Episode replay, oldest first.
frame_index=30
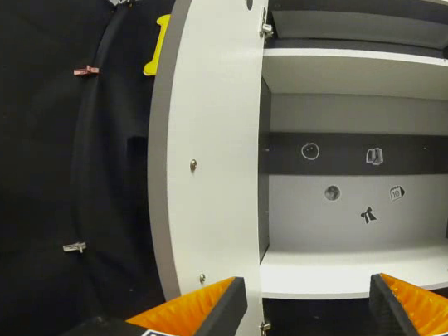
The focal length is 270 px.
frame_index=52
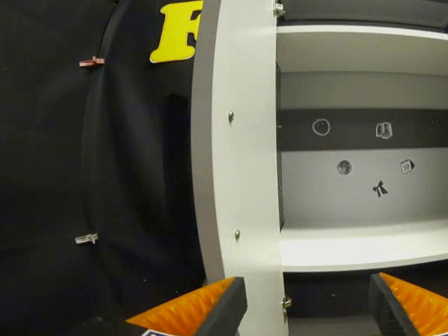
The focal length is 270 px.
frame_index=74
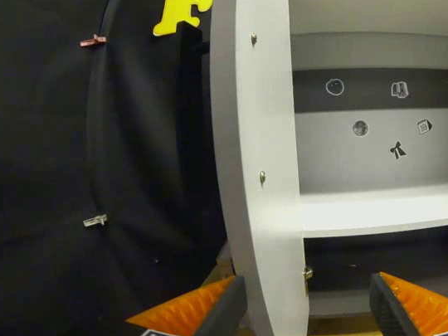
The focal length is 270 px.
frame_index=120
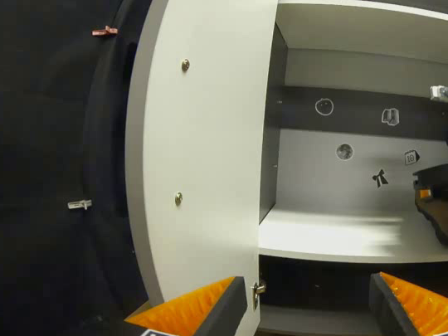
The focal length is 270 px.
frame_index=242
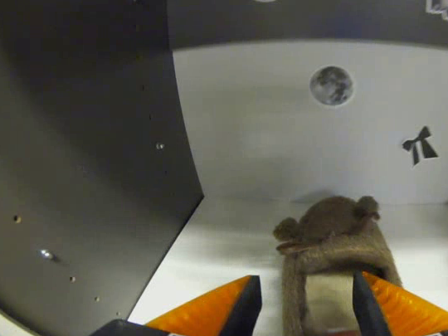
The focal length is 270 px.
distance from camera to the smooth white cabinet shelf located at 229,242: 276 millimeters
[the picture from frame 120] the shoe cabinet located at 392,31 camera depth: 373 millimeters
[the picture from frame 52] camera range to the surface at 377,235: 482 millimeters
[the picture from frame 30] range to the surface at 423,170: 542 millimeters
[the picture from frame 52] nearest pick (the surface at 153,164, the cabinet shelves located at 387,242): The cabinet shelves located at 387,242
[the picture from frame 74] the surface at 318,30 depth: 541 millimeters
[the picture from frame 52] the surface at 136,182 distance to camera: 967 millimeters
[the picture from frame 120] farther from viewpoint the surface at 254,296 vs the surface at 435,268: The surface at 435,268
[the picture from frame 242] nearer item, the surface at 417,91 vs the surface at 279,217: The surface at 417,91
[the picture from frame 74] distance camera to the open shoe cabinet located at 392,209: 399 millimeters
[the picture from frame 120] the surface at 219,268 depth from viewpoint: 265 millimeters
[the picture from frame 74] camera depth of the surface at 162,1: 845 millimeters
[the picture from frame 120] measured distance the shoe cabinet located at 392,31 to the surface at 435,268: 698 millimeters
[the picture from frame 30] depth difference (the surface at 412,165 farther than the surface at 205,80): 350 millimeters
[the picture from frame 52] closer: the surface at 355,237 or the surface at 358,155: The surface at 355,237
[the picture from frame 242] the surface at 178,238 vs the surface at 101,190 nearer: The surface at 101,190
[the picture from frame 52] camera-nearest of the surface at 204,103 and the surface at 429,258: The surface at 204,103
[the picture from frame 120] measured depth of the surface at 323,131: 598 millimeters
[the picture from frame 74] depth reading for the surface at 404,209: 392 millimeters
